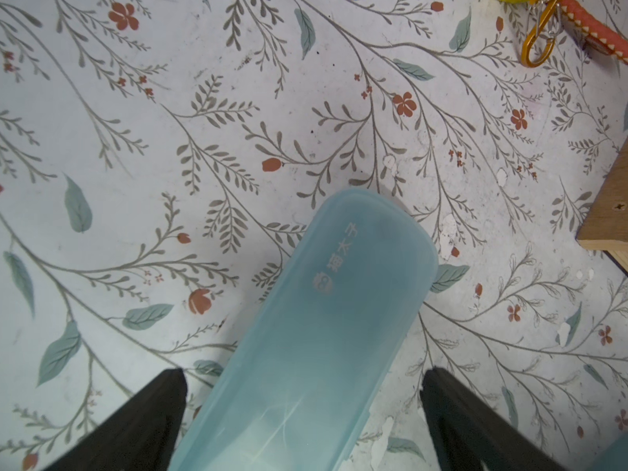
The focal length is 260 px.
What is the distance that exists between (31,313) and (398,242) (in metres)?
0.18

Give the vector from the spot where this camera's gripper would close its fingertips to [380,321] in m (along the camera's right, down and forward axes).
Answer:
(0.036, -0.006, 0.047)

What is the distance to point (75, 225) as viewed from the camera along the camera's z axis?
0.414ft

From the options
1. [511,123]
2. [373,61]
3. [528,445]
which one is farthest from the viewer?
[511,123]

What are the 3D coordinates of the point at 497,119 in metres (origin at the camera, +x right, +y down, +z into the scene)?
(0.124, -0.073, 0.179)

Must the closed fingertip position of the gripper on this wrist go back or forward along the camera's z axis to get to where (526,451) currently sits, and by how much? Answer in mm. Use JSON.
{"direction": "back", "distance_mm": 36}

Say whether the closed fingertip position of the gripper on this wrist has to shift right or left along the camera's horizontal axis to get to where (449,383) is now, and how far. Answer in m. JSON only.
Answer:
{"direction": "right", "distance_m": 0.043}

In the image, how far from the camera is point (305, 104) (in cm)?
15.1

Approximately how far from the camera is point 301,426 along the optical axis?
0.14m

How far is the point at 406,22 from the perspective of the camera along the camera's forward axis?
0.542 feet

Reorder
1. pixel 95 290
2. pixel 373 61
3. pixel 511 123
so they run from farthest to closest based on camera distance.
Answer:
1. pixel 511 123
2. pixel 373 61
3. pixel 95 290

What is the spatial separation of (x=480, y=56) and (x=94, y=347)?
277 millimetres

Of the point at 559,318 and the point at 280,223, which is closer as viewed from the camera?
the point at 280,223

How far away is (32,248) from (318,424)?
0.529ft

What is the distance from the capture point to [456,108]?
17.2 cm

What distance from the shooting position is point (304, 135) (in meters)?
0.15

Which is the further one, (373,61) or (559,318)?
(559,318)

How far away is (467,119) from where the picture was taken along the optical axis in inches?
6.83

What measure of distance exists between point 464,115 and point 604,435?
0.772 ft

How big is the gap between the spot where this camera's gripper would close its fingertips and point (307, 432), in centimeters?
6.3

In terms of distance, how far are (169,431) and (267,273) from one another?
7.6 cm

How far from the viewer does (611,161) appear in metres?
0.20

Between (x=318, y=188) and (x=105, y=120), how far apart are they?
11.2cm

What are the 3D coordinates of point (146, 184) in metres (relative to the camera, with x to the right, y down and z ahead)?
(-0.085, -0.024, 0.133)

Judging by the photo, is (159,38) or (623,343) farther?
(623,343)

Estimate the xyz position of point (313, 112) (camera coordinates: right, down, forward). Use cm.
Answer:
(0.0, -6.6, 15.2)

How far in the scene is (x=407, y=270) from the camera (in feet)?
0.48
